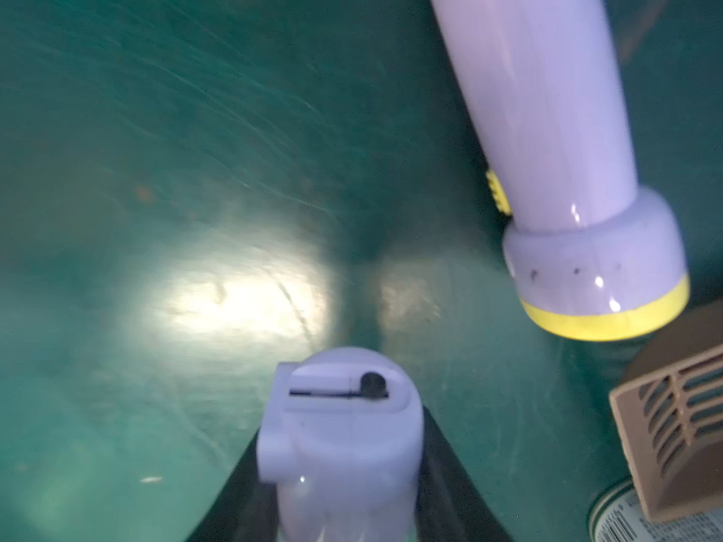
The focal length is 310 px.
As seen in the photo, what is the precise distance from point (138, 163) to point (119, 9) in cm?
4.8

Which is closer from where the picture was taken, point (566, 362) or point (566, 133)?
point (566, 133)

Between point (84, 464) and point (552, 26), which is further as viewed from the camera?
point (84, 464)

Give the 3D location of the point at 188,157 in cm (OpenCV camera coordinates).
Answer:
(-6.9, -4.2, 11.6)

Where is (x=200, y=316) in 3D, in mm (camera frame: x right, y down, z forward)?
(-76, 19, 141)

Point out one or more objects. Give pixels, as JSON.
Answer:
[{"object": "brown scoop", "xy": [711, 405]}]

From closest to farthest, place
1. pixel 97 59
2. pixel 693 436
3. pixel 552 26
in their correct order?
pixel 552 26 → pixel 97 59 → pixel 693 436

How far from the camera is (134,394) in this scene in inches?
6.05

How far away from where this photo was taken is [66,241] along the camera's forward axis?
0.408 feet

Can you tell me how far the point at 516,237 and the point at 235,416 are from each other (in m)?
0.153

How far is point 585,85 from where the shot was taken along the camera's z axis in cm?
8.6

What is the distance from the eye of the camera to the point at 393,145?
0.120 m

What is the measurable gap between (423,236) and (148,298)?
12.6cm

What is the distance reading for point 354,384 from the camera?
84 millimetres

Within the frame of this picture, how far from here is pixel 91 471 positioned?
171 millimetres

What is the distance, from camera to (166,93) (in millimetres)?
108

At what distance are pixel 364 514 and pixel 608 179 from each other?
102 mm

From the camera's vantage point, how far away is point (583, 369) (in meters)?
0.162
